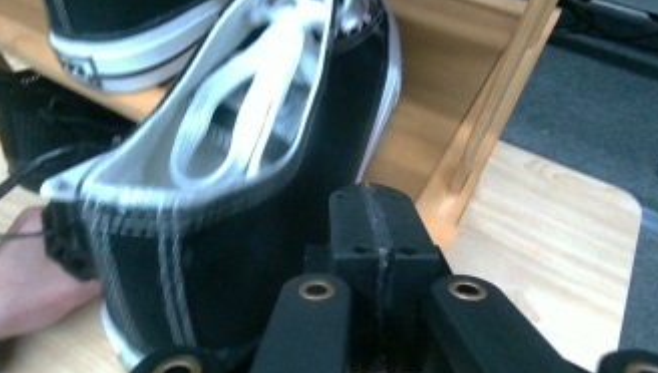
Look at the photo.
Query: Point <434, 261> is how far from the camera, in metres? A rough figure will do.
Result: Approximately 0.08 metres.
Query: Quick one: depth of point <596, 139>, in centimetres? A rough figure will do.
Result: Point <596, 139> sits about 140 centimetres away.
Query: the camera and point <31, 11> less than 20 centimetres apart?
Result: No
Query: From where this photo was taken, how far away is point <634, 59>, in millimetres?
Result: Approximately 1678 millimetres.
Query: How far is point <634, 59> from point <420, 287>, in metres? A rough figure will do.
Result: 2.03 metres
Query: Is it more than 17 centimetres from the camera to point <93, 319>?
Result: Yes
